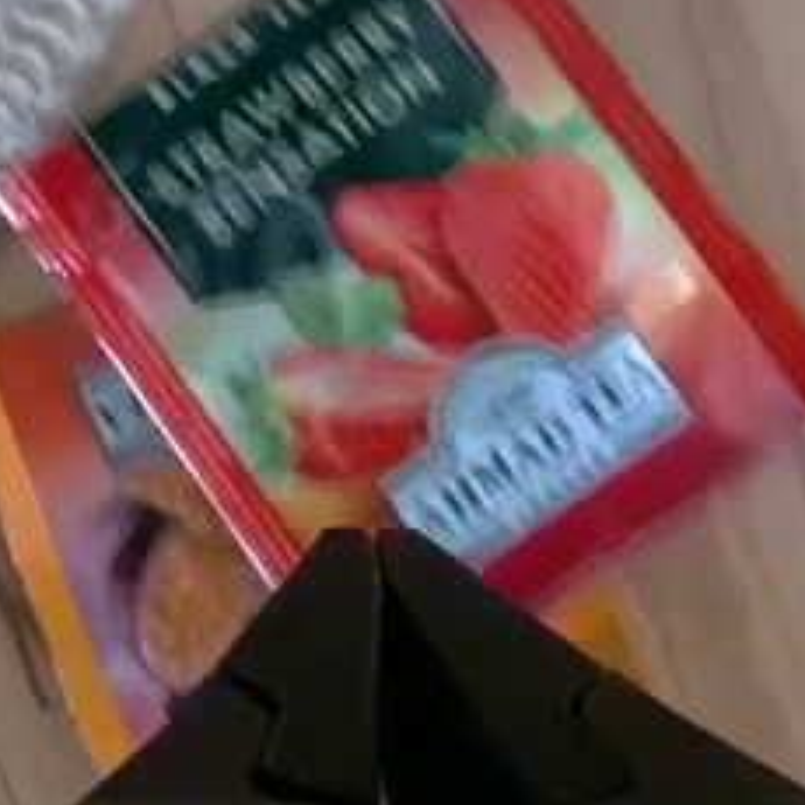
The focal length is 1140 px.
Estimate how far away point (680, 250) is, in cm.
12.3
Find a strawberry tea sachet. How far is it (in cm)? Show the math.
Position in the image: (449, 323)
Edges: (232, 17), (612, 550)
Span in pixels = √((612 − 232)² + (550 − 17)²) = 655 px
Real span ≈ 7.4 cm
Distance = focal length × real span / span in pixels = 1140 × 7.4 / 655 = 12.9 cm
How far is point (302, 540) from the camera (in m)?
0.127
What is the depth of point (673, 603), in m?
0.126
